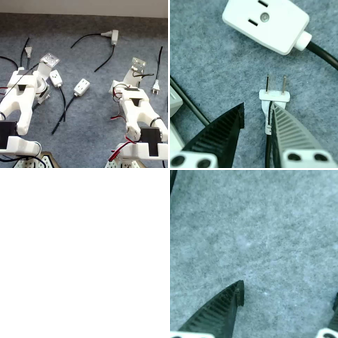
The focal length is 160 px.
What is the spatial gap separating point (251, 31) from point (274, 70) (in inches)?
1.73

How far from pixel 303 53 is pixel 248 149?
11.6cm

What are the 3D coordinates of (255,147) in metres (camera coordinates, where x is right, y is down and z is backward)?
(0.001, 0.069, -0.172)

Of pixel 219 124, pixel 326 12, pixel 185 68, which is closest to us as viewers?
pixel 219 124

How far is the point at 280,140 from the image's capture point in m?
0.09

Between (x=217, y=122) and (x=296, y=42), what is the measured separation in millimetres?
83

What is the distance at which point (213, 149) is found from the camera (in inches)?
3.29

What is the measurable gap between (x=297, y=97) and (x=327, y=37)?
5.9cm

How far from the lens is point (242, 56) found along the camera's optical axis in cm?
14.8

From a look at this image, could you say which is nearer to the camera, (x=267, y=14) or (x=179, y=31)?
(x=267, y=14)

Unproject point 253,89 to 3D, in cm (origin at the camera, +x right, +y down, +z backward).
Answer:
(-0.1, 0.5, -15.4)

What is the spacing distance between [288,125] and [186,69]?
0.11 meters

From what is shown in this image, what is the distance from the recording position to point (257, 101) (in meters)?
0.16

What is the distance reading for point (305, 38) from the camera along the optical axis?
121mm

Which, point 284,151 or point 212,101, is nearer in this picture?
point 284,151

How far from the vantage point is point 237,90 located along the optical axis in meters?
0.16

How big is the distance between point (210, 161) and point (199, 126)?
0.11m

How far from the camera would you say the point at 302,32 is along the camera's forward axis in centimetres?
12.1

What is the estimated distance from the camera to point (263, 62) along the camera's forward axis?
14.7 centimetres

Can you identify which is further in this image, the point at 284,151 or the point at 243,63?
the point at 243,63

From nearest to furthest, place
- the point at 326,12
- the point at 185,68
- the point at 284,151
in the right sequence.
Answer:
1. the point at 284,151
2. the point at 326,12
3. the point at 185,68

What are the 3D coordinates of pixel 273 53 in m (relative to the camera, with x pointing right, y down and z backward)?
(0.018, -0.028, -0.144)

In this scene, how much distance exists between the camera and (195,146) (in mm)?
85
